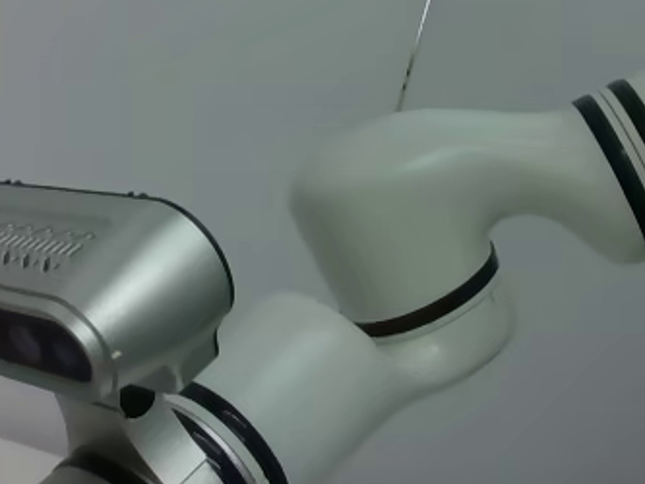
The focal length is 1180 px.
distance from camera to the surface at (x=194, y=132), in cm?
75.6 cm

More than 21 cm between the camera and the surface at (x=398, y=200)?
Yes

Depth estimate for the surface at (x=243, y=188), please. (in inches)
29.9 in

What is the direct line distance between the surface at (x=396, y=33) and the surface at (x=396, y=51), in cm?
1.1 cm

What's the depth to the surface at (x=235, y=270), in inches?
30.2 in

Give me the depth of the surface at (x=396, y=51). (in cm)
75.0 cm

